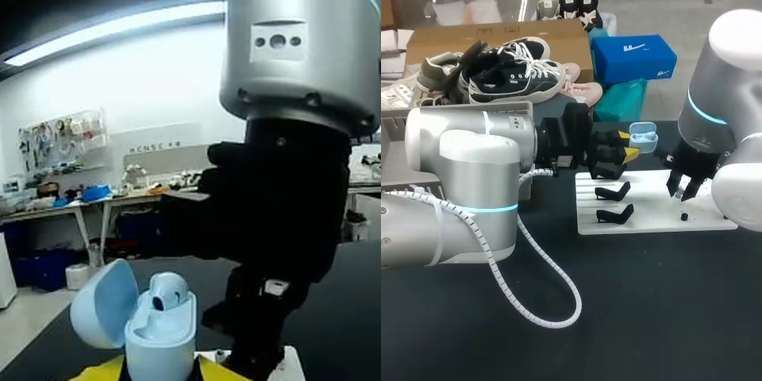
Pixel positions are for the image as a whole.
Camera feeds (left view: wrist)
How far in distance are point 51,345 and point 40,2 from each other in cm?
360.0

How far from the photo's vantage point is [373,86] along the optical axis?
0.429 ft

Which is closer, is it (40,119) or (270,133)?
(270,133)

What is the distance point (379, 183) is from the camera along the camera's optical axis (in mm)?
2077

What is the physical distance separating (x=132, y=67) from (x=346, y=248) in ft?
10.19

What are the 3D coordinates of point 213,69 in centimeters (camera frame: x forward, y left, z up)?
(305.6, -25.7, 127.7)

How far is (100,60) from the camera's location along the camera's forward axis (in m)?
3.20

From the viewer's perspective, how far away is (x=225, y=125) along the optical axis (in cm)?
306.3

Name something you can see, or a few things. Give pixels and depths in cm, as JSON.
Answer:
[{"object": "case", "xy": [159, 348], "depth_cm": 8.5}, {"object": "seated earbud", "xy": [169, 295], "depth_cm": 10.6}]

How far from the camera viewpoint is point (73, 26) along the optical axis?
2747mm

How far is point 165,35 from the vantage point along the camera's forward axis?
310.0cm

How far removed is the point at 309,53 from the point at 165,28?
3.46m

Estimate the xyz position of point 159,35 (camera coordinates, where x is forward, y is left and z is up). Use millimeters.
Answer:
(3107, 301, 1733)

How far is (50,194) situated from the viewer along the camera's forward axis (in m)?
3.19

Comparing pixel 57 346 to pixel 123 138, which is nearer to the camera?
pixel 57 346

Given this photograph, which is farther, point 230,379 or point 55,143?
point 55,143

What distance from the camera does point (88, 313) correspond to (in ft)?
0.29

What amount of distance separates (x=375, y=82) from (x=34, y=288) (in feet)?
10.21
